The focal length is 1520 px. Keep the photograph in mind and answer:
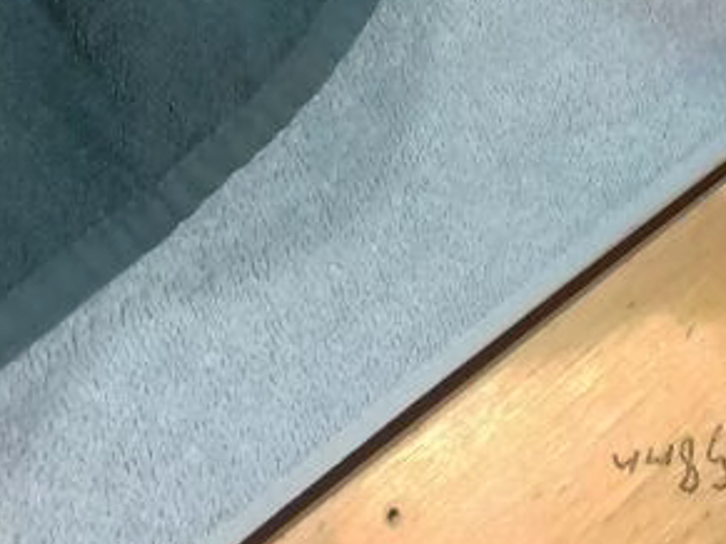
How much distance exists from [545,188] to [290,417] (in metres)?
0.109

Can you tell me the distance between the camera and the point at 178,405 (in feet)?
1.243

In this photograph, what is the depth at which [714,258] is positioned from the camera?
0.485 m

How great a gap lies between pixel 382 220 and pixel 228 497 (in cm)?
8.6

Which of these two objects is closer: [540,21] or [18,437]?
[18,437]

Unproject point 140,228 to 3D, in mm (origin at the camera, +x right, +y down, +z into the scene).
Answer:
(-55, -11, 376)

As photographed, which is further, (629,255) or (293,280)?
(629,255)

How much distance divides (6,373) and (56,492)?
0.101 ft

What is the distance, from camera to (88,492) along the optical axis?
36.5 centimetres

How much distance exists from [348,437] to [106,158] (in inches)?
3.90

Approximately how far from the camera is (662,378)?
46.9 cm

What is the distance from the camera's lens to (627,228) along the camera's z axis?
46.5cm

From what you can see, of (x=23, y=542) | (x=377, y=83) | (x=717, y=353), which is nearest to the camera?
(x=23, y=542)

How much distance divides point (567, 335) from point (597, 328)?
0.012 m

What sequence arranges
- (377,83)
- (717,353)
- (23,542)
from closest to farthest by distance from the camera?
(23,542)
(377,83)
(717,353)

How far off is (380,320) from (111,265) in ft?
0.262

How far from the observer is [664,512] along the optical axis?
18.39 inches

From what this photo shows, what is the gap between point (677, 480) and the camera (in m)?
0.471

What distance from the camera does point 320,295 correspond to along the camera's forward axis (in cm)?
40.3

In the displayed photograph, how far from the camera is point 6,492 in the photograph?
35.4 centimetres

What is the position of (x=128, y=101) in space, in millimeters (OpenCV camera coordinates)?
(-58, -42, 375)

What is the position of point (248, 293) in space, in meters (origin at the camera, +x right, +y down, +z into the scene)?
(-0.030, 0.005, 0.391)
